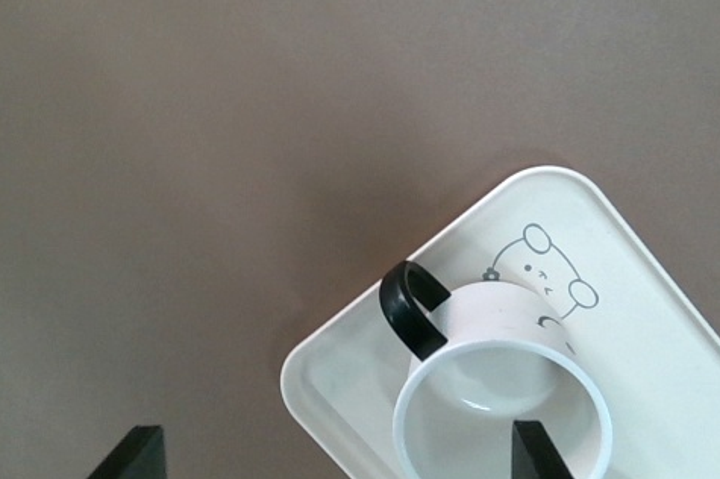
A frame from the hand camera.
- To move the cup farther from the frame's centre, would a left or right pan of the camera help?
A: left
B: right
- A
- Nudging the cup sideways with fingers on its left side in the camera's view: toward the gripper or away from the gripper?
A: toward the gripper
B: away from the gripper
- B
